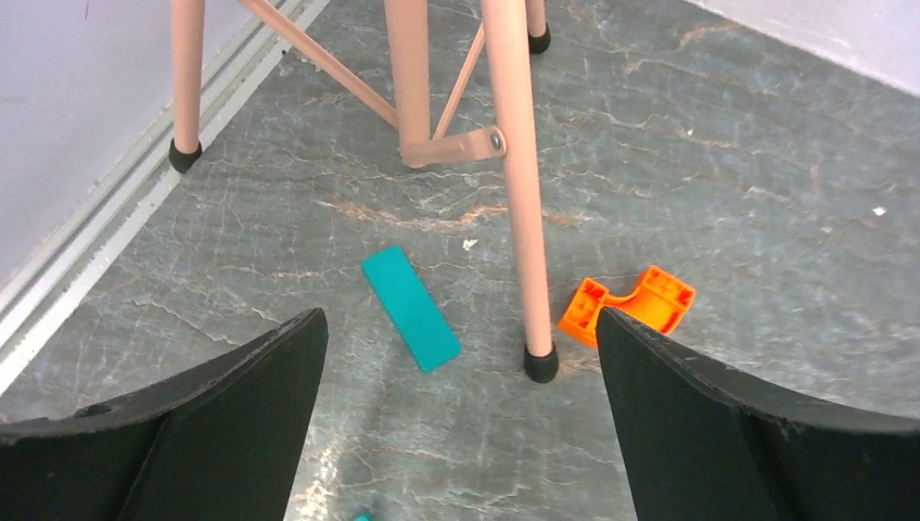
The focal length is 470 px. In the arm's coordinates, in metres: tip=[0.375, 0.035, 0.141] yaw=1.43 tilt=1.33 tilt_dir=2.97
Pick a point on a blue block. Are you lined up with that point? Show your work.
Blue block: at (420, 322)
Going straight down, the gripper lands at: (435, 394)
Offset right in the image ≈ -0.010 m
Offset up in the image ≈ 0.037 m
Image right, in the arm's axes = (cos(yaw), sin(yaw)) = (cos(1.43), sin(1.43)) = (0.140, 0.990)
Image up, in the arm's axes = (-sin(yaw), cos(yaw)) = (-0.990, 0.140)
Move = offset right × image right + offset up × image up = -0.010 × (0.140, 0.990) + 0.037 × (-0.990, 0.140) = (-0.038, -0.005) m
Target = tip + move = (0.375, 0.035) + (-0.038, -0.005) = (0.337, 0.030) m
Length of the move = √((-0.038)² + (-0.005)²) = 0.038 m
Lined up (within 0.02 m)? 0.038 ≥ 0.02, so no
